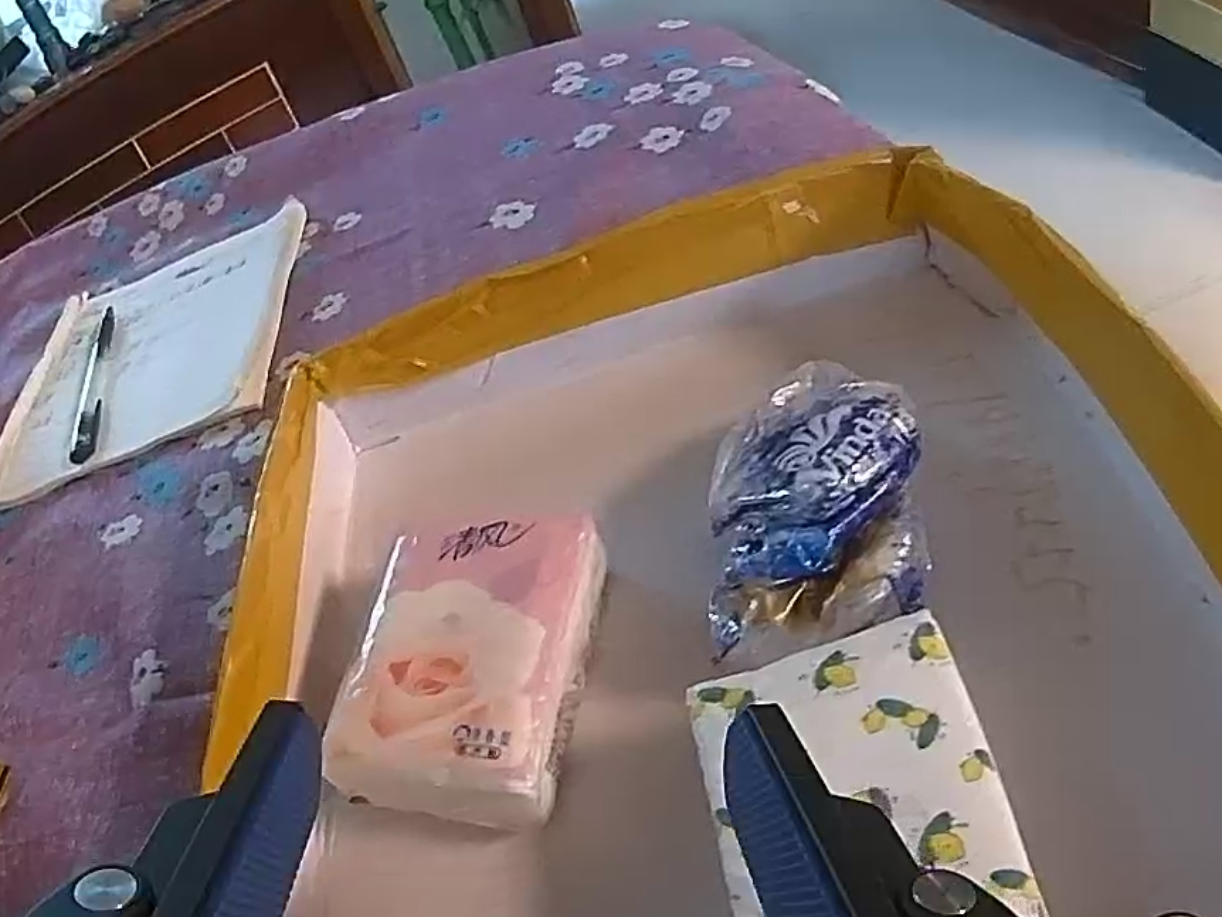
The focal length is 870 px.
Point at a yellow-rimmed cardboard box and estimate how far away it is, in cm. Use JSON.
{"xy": [1205, 737], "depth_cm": 13.3}
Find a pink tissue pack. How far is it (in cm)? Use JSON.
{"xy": [457, 699], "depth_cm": 19.0}
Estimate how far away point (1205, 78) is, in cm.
130.5
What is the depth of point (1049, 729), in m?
0.154
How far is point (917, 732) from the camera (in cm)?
14.4
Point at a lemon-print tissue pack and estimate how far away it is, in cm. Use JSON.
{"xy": [882, 712], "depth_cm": 14.9}
